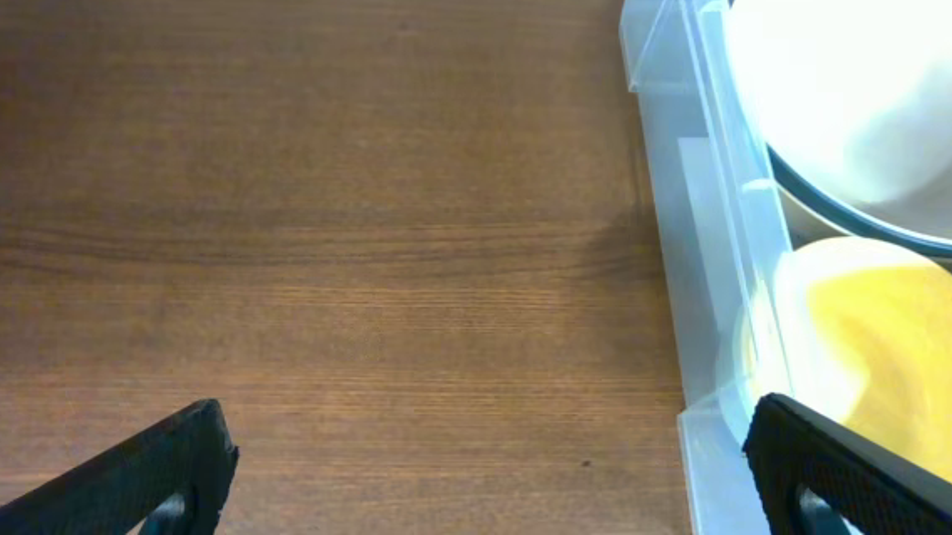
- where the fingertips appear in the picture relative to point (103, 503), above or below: above
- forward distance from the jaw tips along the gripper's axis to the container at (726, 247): 117 millimeters
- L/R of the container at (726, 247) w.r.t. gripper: right
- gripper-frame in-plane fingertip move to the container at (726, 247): right 90 millimeters and down 25 millimeters
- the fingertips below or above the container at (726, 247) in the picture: below
